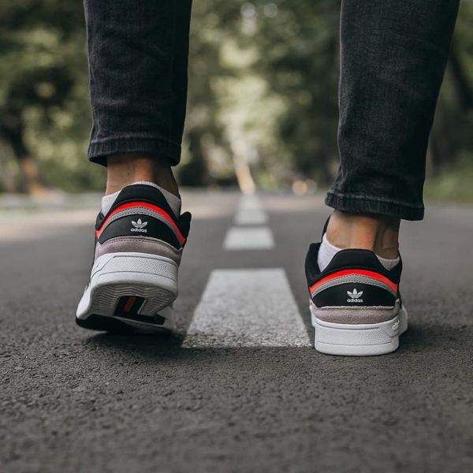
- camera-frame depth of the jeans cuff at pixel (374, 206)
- approx. 112.7 centimeters
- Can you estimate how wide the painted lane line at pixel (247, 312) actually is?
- approx. 13.1 centimeters
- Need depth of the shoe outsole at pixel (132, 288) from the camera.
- approx. 109.1 centimeters
